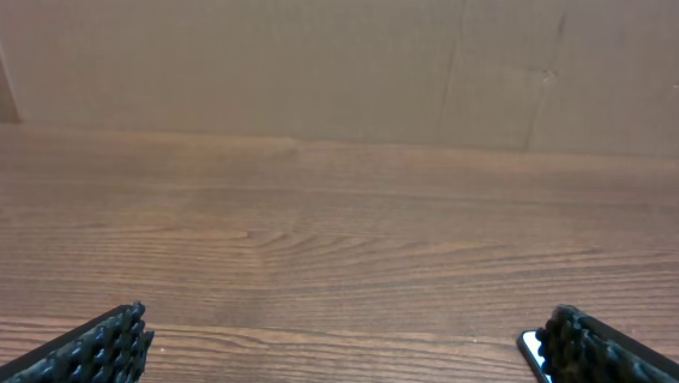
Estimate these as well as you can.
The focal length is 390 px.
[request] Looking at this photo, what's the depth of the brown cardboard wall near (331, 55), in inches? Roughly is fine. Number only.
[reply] 22
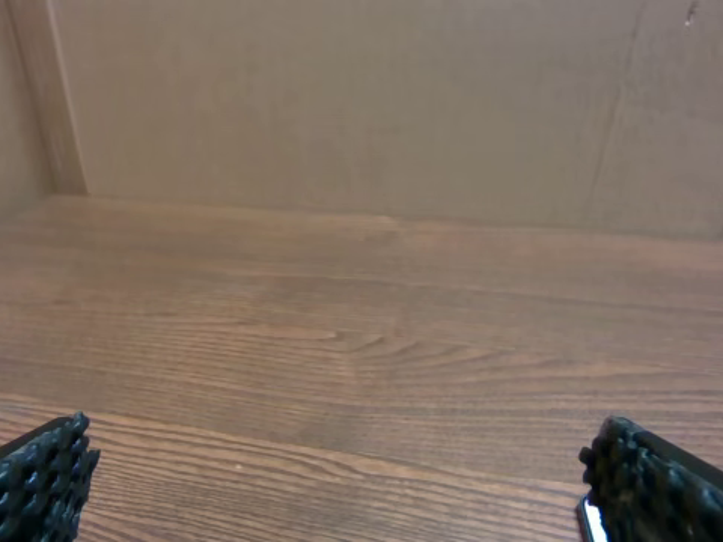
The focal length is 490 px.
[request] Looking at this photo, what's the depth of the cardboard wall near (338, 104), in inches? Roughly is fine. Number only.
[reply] 23
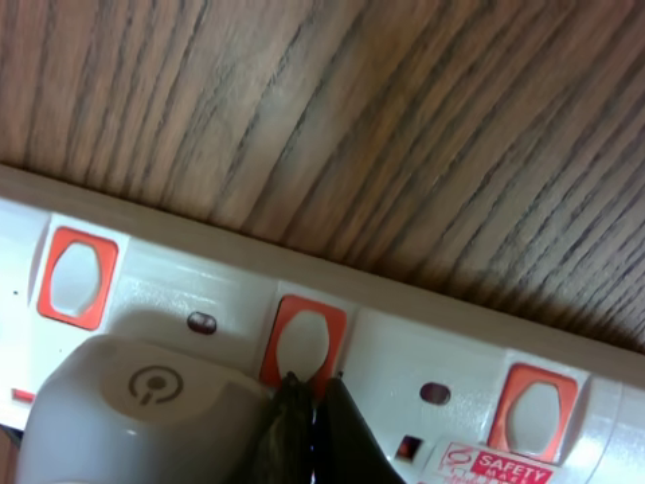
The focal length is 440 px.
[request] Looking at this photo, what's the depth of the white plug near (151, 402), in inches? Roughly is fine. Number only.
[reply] 3
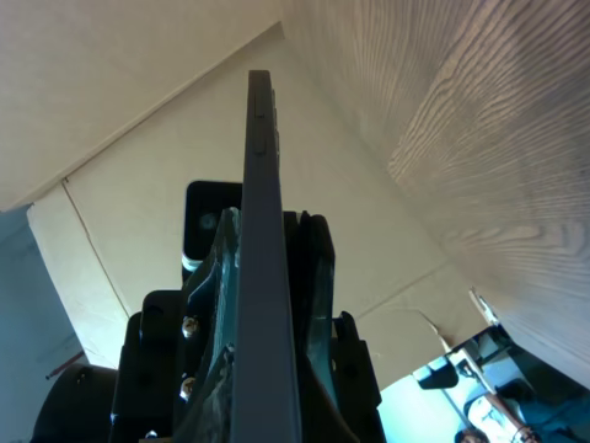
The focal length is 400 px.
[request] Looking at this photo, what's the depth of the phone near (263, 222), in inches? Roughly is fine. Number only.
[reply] 3
